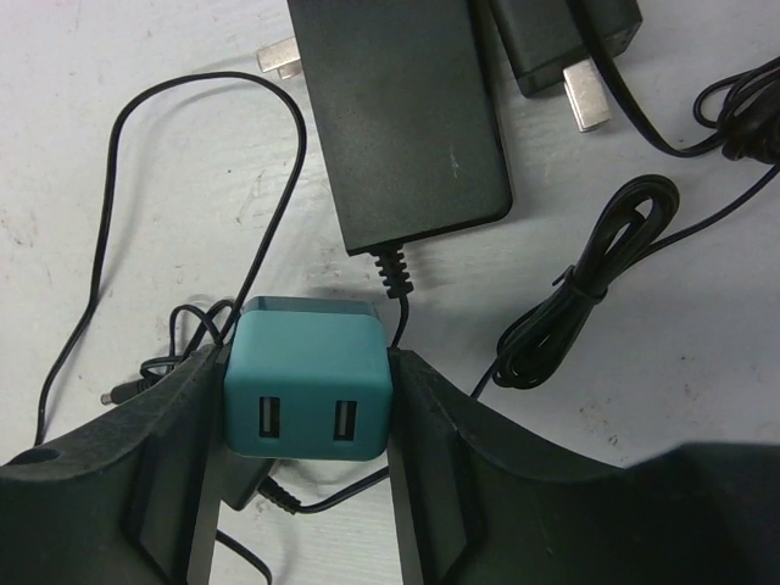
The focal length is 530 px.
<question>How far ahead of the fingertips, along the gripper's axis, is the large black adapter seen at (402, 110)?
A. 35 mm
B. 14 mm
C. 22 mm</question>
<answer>A</answer>
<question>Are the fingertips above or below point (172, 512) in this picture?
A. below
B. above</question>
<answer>B</answer>
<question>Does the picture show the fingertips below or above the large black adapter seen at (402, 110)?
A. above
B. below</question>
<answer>B</answer>
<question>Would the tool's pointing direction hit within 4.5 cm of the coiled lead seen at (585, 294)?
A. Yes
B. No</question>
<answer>B</answer>
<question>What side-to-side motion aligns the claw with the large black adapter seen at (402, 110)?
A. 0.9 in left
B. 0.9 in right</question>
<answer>B</answer>
